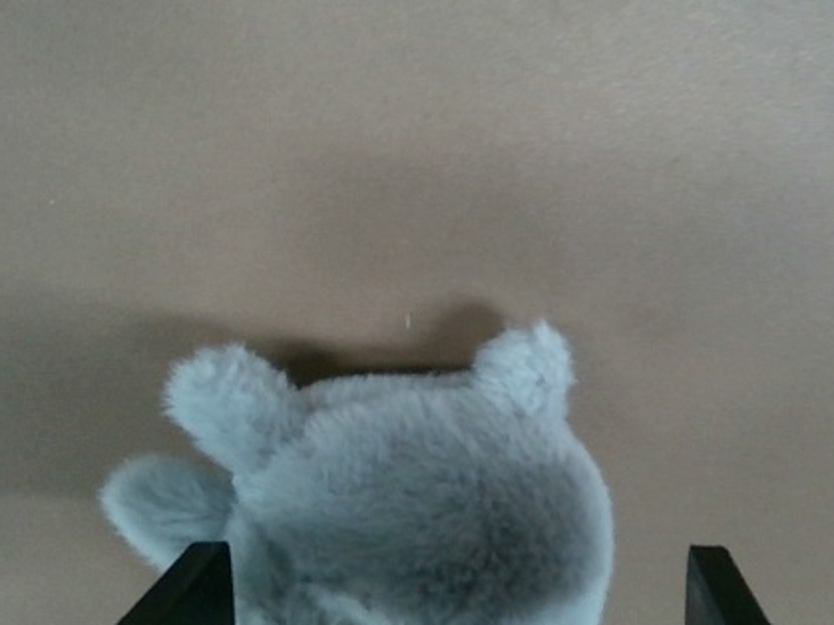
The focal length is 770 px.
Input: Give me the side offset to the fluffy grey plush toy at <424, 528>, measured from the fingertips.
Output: left: 0.5 centimeters
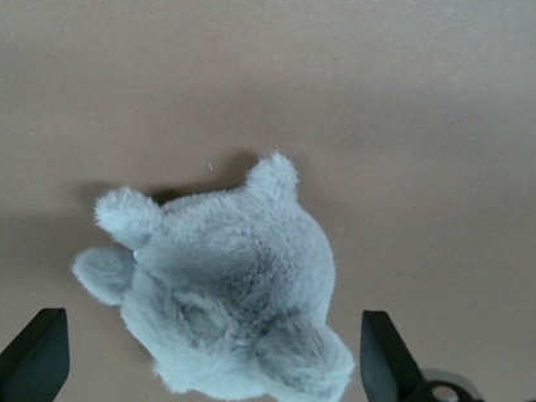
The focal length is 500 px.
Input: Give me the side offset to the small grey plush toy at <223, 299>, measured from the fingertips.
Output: right: 0.2 centimeters
